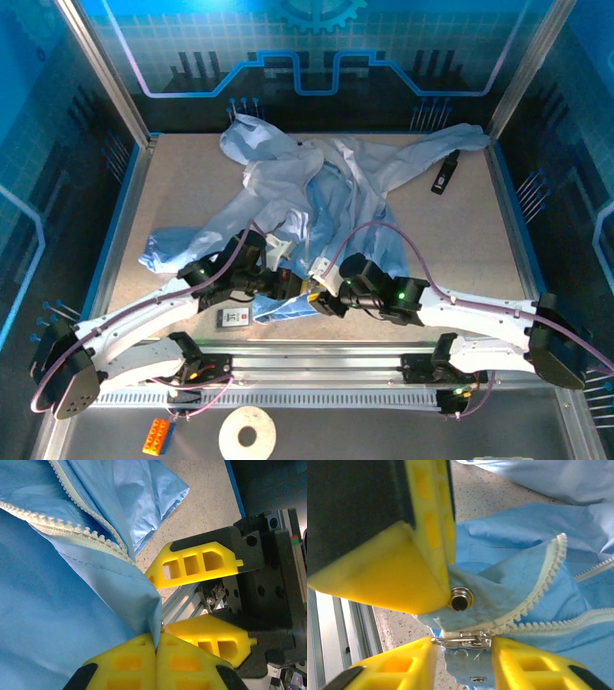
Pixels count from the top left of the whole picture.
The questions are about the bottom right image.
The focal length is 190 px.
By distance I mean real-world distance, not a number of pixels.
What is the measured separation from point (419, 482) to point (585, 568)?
23.8cm

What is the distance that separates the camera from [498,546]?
0.237 m

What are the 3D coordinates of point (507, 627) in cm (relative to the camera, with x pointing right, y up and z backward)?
(2.1, -2.2, -8.3)

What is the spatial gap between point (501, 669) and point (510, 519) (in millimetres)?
213

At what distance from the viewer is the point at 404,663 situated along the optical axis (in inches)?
2.83

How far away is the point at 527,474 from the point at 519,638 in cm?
28.2

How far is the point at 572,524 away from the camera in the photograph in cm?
23.6

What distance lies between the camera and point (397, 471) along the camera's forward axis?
0.037 metres

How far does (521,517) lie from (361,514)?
0.778 ft

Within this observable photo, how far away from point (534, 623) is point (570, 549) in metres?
0.195

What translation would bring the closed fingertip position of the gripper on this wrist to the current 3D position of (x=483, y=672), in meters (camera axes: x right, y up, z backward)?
(0.010, -0.013, 0.000)

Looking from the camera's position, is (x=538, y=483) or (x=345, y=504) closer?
(x=345, y=504)

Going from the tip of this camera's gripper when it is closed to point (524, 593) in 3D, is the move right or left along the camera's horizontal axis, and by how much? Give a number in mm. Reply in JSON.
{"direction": "right", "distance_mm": 26}

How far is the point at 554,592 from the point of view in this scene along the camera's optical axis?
0.099 meters

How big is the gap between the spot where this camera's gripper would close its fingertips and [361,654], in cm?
16.7

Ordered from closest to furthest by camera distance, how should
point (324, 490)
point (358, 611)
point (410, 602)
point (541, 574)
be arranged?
point (324, 490) < point (410, 602) < point (541, 574) < point (358, 611)

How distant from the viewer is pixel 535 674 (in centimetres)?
5.8

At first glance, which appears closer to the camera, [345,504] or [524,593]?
[345,504]

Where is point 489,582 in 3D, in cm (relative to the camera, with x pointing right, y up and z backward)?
(1.1, -0.2, -7.5)

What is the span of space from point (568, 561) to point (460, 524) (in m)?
0.146

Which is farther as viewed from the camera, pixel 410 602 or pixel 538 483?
pixel 538 483

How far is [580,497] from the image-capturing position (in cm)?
26.4

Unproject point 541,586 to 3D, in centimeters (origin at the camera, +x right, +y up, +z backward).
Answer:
(3.5, -0.4, -8.1)

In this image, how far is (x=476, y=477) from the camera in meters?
0.319

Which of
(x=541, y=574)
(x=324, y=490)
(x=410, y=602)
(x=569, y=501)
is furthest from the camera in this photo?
(x=569, y=501)

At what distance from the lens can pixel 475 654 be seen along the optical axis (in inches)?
3.56

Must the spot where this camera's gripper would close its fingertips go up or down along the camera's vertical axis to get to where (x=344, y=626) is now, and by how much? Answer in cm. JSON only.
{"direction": "down", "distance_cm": 2.4}
